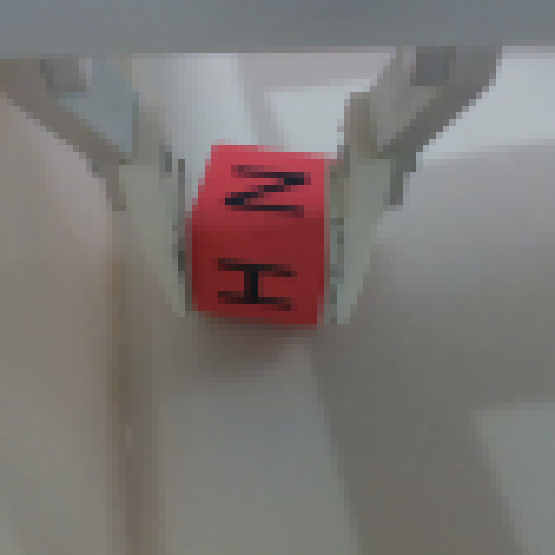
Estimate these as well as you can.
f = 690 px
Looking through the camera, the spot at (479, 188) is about 0.23 metres away.
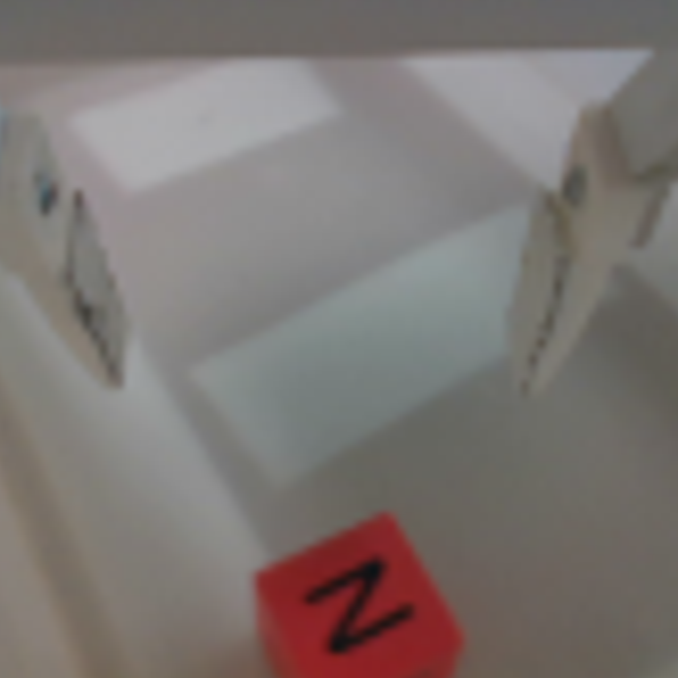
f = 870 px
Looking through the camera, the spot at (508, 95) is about 0.35 metres away.
